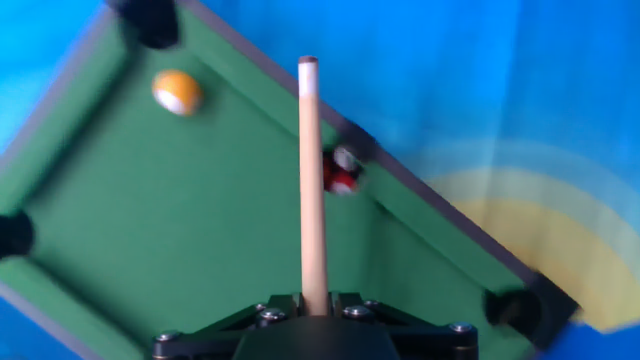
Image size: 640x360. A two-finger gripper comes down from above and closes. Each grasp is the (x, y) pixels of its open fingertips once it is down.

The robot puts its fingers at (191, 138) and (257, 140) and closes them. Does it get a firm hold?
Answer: No

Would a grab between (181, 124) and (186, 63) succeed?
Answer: Yes

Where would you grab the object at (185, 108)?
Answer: [[175, 128], [194, 58]]

